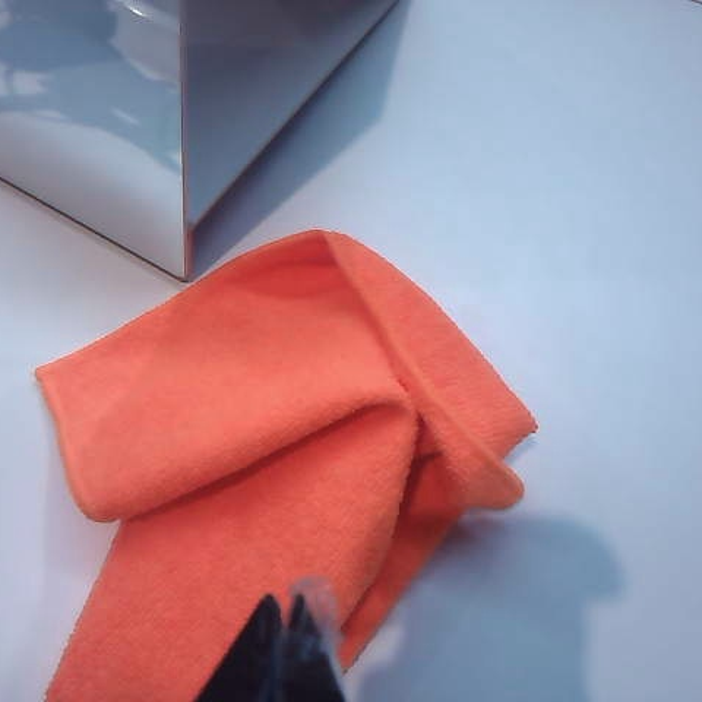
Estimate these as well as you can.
gripper tip distance to the cloth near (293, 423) (meters)	0.130
